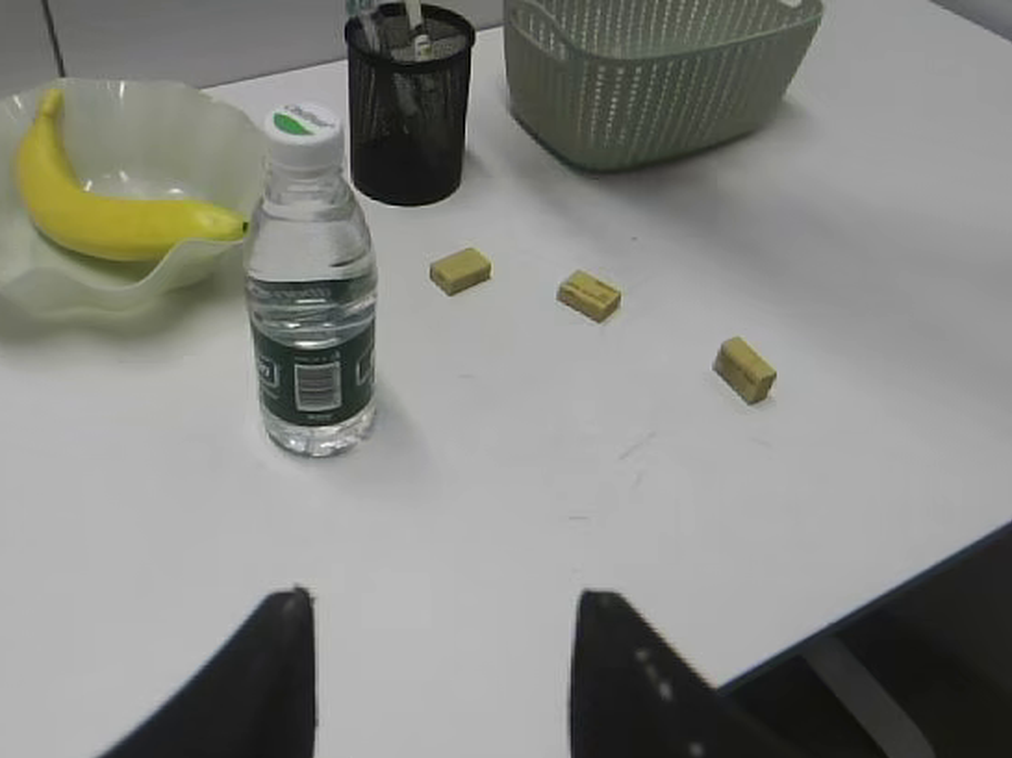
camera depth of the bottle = 360 mm
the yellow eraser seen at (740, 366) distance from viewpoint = 486 mm
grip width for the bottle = 53 mm
